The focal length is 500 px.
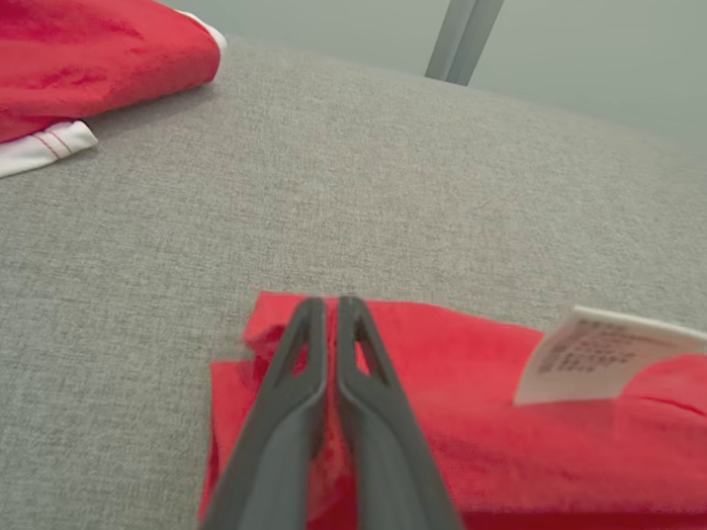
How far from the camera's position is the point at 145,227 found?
0.176 m

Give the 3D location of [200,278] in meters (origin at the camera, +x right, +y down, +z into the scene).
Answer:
(-0.052, 0.005, 0.166)

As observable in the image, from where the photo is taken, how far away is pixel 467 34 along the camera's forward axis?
66.8 centimetres

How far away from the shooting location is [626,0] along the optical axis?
65.0 cm

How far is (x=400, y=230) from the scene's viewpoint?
0.213m

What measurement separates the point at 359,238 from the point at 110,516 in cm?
13.0

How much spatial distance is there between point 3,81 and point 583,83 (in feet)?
2.422

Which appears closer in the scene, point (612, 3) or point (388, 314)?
point (388, 314)

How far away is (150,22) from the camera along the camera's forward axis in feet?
0.702

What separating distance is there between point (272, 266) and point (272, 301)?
0.74 inches

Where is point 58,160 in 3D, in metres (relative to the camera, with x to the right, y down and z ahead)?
(-0.117, -0.042, 0.190)

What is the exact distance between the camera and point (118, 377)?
5.29 inches

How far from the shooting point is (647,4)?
2.144 feet

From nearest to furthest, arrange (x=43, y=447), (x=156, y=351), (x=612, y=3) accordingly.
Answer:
(x=43, y=447) → (x=156, y=351) → (x=612, y=3)

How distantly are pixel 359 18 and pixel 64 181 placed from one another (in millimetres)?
551

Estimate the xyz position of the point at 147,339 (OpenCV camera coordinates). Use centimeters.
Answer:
(-6.2, 2.3, 14.5)

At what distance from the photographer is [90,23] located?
0.206 m

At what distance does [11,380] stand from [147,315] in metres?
0.041

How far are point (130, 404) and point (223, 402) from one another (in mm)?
25

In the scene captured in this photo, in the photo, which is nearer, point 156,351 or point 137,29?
point 156,351

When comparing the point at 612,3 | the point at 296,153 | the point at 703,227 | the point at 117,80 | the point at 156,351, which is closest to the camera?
the point at 156,351

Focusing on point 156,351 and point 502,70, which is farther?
point 502,70

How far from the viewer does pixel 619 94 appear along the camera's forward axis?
743 mm
